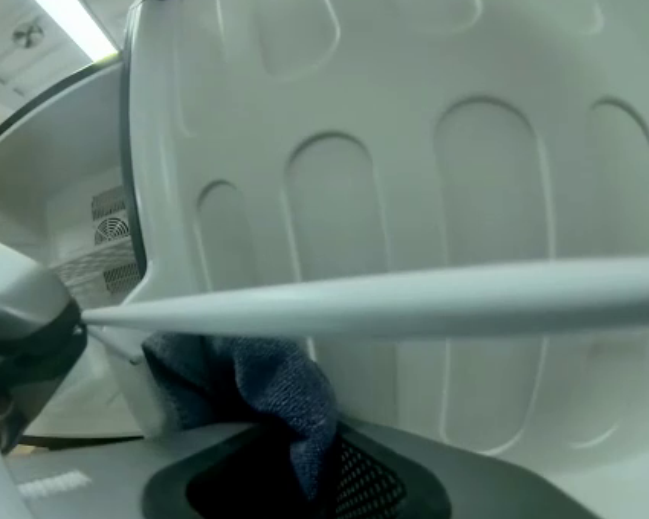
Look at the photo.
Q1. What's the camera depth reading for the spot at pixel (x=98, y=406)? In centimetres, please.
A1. 19.9 cm.

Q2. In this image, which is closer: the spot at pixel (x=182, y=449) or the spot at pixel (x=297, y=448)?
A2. The spot at pixel (x=182, y=449) is in front.

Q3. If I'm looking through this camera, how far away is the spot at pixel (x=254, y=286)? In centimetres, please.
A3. Approximately 11.2 cm.

